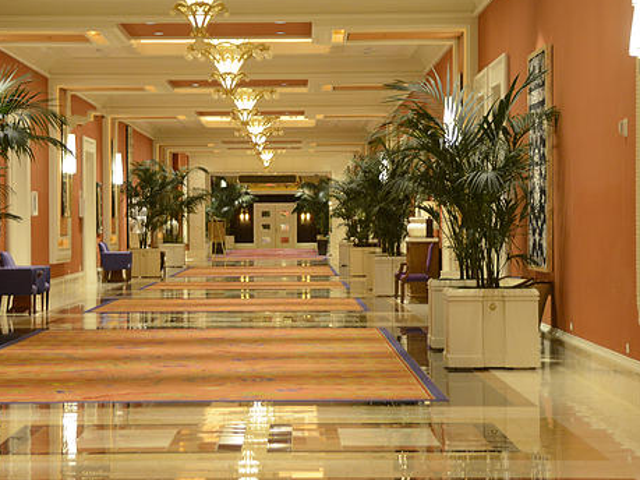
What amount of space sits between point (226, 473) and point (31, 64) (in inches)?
599

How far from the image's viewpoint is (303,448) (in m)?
6.54

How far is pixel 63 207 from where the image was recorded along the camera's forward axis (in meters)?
22.6

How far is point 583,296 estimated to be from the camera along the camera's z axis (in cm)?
1028

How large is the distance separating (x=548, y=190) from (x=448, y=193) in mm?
1356

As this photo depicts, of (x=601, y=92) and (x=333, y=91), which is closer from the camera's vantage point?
(x=601, y=92)

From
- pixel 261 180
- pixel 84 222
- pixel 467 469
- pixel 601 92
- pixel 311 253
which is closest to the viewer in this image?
pixel 467 469

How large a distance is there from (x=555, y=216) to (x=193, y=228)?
33.6 metres

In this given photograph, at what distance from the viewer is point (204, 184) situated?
48058 mm

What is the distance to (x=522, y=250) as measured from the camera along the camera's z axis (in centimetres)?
1290

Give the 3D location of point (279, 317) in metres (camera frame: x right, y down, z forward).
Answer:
(-0.50, 0.96, 15.58)

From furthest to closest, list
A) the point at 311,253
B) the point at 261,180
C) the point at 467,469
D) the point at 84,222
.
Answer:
the point at 261,180 → the point at 311,253 → the point at 84,222 → the point at 467,469

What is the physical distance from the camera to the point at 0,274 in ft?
51.2

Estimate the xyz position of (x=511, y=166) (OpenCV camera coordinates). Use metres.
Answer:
(1.52, -0.58, 10.09)

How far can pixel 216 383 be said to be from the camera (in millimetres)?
9233

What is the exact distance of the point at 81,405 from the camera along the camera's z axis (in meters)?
8.10

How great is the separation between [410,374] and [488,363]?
0.68m

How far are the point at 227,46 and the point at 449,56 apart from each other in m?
3.54

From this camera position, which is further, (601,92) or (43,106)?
(43,106)

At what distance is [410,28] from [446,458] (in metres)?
10.1

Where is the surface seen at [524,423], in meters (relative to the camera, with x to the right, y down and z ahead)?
(1.18, 1.06, 7.36)

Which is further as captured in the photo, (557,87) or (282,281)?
(282,281)

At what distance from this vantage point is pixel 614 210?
30.6 ft
